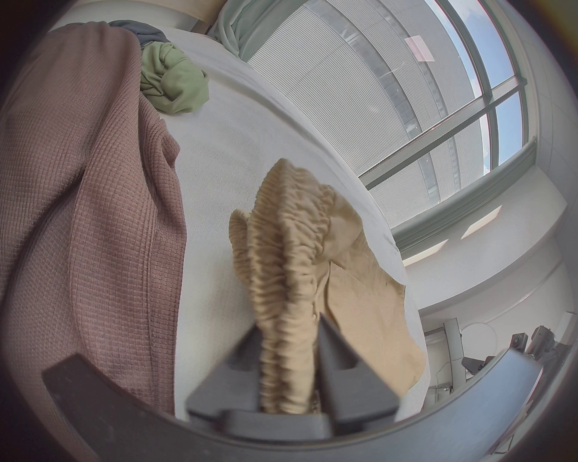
[request] Is the spot at (430,194) out past 300 cm from the camera?
[reply] No.
[request] Is the spot at (204,128) out past 20 cm from the camera?
[reply] No.
[request] Is the spot at (189,170) out past 4.4 cm from the camera?
[reply] Yes.
[request] Is the spot at (341,150) out past 200 cm from the camera?
[reply] No.
[request] Is the spot at (222,206) out past 7 cm from the camera?
[reply] Yes.
